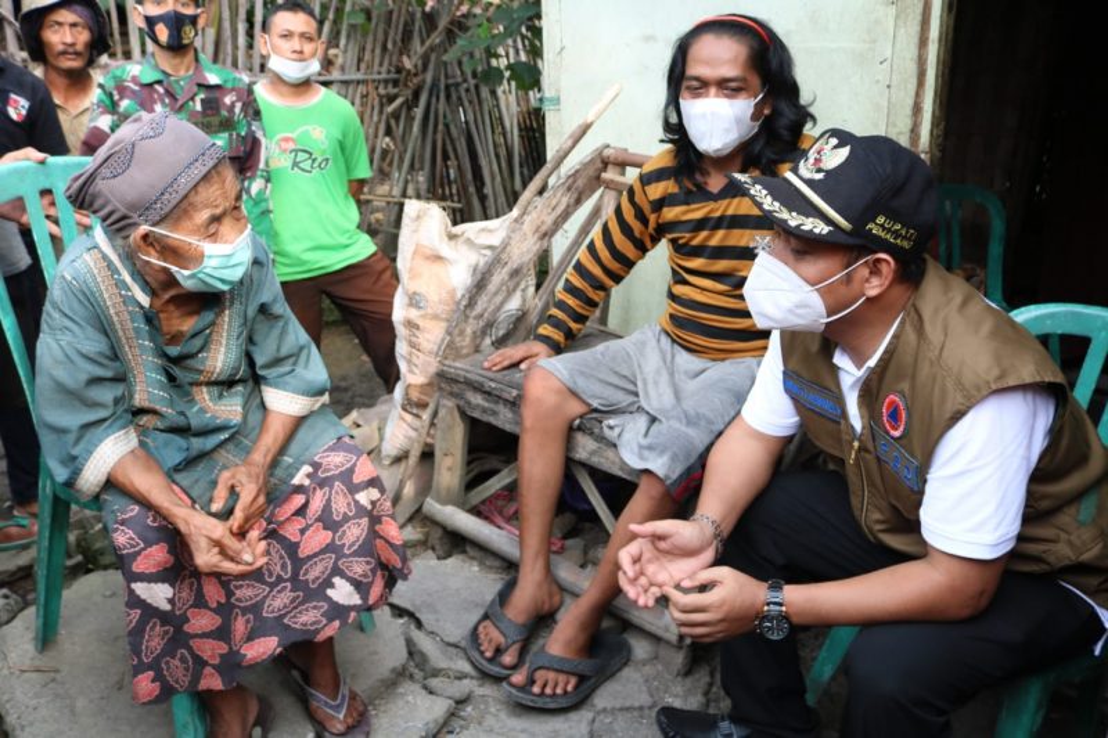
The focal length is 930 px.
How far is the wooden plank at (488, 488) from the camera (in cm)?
318.8
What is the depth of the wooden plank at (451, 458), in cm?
321.1
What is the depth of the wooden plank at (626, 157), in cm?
345.7
